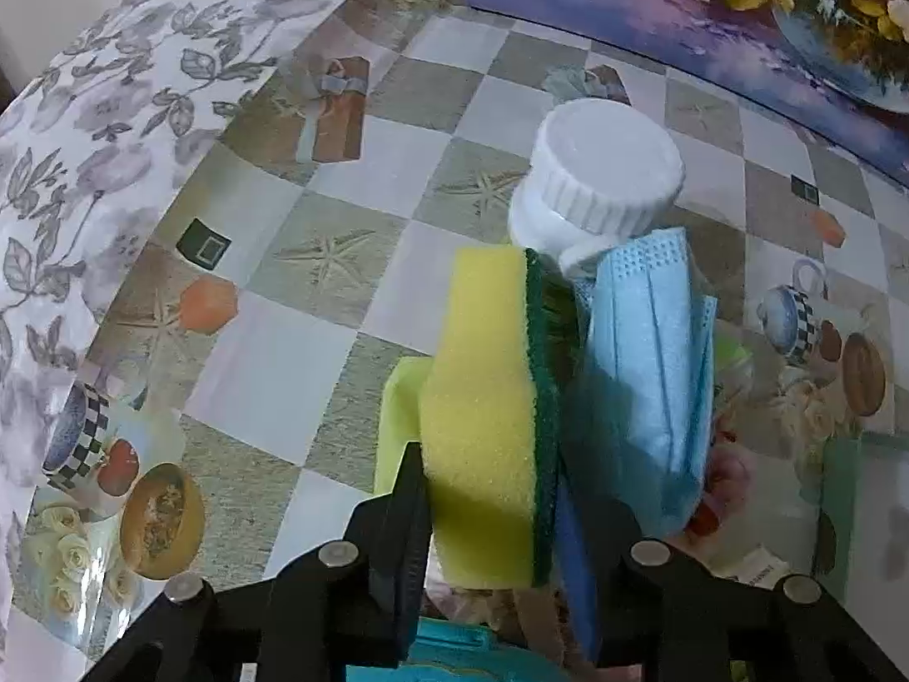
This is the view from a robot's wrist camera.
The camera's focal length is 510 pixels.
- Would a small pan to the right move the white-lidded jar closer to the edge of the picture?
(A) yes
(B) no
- (B) no
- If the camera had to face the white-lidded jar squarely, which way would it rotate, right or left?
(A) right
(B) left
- (A) right
